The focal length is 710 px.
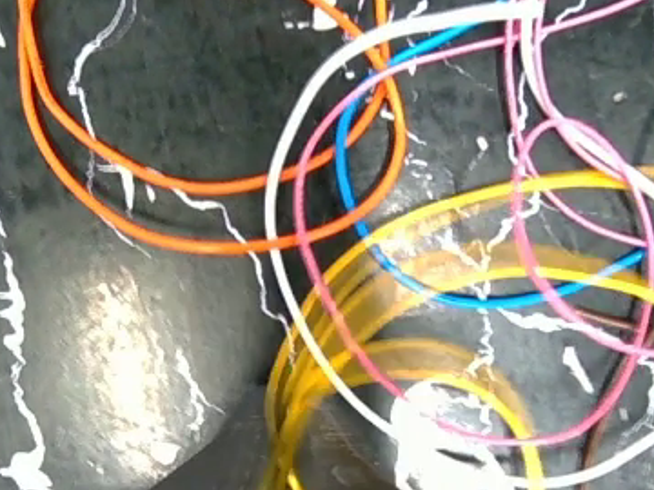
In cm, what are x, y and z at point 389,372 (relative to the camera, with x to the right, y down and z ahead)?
(1.3, 2.7, 15.0)

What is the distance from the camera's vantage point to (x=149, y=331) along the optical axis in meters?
0.148

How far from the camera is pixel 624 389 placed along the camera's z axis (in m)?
0.152

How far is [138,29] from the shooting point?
14.4 centimetres

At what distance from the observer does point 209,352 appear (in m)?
0.148

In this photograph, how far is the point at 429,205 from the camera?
0.148 metres

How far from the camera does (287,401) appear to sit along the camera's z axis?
0.149 meters

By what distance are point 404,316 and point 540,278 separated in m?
0.029

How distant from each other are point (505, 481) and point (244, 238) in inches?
3.06

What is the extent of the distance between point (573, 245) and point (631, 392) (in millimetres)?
35

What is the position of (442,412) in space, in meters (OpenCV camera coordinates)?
(0.025, 0.036, 0.151)

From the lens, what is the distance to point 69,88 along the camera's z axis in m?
0.144

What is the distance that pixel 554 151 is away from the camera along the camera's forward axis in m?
0.148

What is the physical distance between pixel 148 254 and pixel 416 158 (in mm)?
59

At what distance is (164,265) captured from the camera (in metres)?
0.147

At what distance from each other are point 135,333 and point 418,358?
6.0 cm

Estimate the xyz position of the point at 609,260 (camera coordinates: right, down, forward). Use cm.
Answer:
(5.8, 0.3, 15.0)
